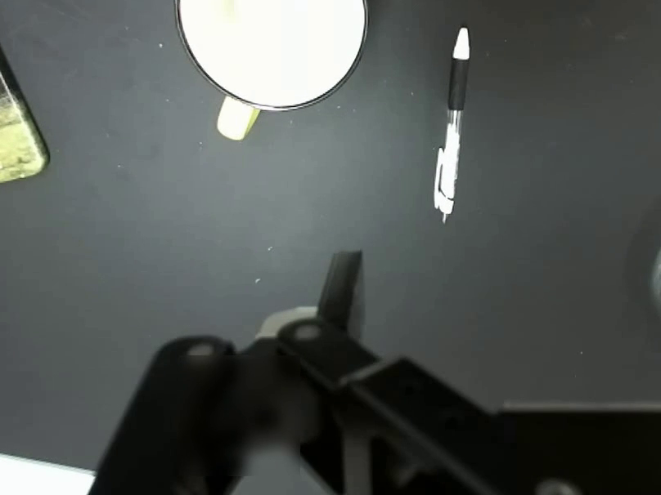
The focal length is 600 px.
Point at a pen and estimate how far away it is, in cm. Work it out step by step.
Pixel: (447, 167)
Edges: (442, 212), (462, 27)
Span in the image = √((462 − 442)² + (212 − 27)²) = 186 px
Real span ≈ 13.4 cm
Distance = focal length × real span / span in the image = 600 × 13.4 / 186 = 43.2 cm
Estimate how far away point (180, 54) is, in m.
0.392
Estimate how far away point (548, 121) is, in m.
0.431
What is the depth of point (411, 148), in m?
0.429
